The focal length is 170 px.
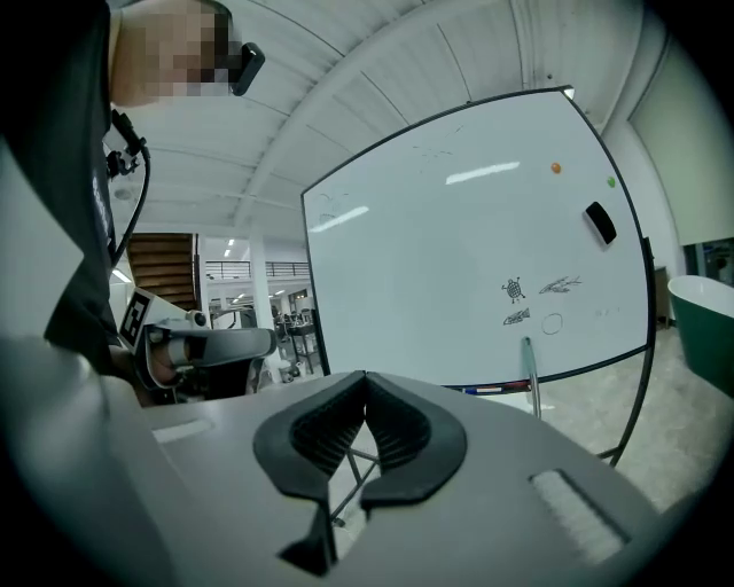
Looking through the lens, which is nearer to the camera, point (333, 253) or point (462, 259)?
point (462, 259)

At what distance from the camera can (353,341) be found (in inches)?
24.83

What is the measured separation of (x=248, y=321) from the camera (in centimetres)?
271.5

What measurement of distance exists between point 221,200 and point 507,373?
3.24 m

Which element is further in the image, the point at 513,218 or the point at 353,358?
the point at 353,358

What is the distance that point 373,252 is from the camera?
1.897 ft

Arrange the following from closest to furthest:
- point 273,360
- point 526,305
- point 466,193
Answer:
point 526,305 < point 466,193 < point 273,360

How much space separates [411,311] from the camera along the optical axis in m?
0.52

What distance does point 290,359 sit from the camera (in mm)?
2967

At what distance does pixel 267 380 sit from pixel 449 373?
2.96m

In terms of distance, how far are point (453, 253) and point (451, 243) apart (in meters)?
0.03

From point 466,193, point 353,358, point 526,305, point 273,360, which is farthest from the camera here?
point 273,360

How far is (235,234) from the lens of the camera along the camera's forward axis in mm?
2492

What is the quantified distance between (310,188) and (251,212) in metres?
2.51

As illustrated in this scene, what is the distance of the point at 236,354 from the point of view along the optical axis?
5.06 inches

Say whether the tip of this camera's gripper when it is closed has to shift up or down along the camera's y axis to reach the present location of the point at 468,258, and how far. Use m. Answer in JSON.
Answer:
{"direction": "up", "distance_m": 0.125}

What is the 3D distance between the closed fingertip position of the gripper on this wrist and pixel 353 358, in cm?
57.8

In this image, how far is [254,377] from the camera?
169 mm

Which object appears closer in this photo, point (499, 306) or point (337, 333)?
point (499, 306)

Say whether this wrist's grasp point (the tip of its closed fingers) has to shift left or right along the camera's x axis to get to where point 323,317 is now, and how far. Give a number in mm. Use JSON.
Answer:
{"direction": "left", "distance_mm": 178}

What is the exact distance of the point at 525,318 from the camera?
13.94 inches

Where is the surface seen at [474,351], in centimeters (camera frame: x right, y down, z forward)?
(29.8, 18.8, 42.4)

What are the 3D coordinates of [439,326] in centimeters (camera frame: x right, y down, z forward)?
(20.9, 12.1, 47.4)

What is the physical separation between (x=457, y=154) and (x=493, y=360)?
2.020 ft

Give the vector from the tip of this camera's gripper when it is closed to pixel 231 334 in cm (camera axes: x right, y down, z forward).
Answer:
(-11.6, -0.8, 2.2)

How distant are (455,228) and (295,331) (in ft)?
10.05

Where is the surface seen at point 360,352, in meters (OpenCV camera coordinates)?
(-0.027, 0.253, 0.617)
